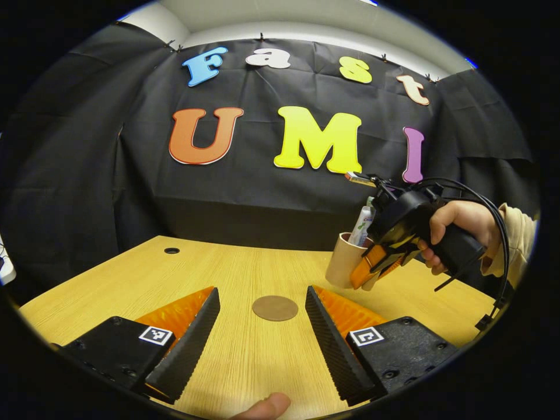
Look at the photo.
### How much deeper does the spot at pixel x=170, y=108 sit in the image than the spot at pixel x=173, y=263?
Approximately 161 mm.

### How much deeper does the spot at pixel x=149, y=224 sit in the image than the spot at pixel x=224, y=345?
Approximately 425 mm.

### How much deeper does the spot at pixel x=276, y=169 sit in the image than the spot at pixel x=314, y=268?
Approximately 141 mm.

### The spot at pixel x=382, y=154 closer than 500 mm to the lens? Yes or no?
No.

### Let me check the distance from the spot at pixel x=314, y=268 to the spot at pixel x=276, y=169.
Approximately 410 mm.

